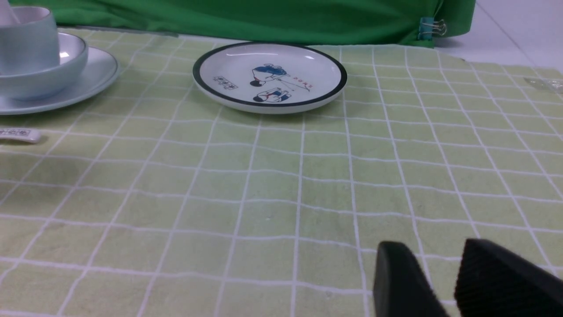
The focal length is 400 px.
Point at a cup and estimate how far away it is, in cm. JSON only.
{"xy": [28, 38], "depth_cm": 40.1}
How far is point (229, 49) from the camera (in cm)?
54.9
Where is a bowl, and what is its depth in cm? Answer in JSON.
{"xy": [32, 86], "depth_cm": 40.6}
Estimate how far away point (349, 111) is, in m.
0.47
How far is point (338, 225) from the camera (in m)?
0.32
